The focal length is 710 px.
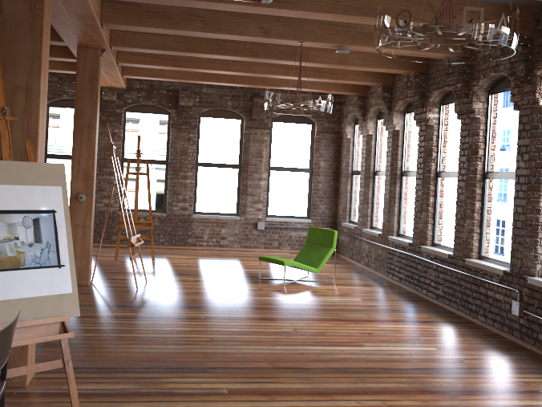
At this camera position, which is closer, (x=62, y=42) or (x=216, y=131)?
(x=62, y=42)

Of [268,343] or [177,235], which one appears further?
[177,235]

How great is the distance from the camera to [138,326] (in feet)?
23.3

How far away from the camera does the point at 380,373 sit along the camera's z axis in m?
5.78

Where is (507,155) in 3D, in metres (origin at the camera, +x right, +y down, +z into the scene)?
(2.68, -0.54, 7.95)

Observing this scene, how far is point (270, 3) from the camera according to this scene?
6.62 metres

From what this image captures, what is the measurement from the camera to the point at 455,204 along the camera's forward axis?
9235 mm

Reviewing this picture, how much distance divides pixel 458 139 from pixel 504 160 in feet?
4.41

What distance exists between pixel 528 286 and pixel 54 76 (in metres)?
10.1

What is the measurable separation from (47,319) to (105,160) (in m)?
10.1

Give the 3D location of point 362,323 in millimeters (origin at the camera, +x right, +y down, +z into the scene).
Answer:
(1002, 1310, 7740)

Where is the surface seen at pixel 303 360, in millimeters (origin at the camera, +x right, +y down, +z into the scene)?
(278, 1338, 6075)

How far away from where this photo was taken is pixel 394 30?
12.3ft

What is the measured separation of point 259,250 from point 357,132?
123 inches

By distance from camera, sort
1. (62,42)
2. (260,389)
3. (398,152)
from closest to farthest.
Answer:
(260,389) → (62,42) → (398,152)

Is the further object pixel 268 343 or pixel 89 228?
pixel 89 228

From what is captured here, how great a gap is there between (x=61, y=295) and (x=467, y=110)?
19.1 feet

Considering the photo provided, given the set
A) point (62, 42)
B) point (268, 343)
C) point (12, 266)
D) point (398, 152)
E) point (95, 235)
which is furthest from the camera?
point (95, 235)

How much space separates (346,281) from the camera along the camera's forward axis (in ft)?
35.7

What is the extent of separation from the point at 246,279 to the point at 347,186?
4444 millimetres

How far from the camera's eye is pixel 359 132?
14022 mm

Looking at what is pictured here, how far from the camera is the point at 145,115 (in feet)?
46.9

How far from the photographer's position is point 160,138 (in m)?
14.4
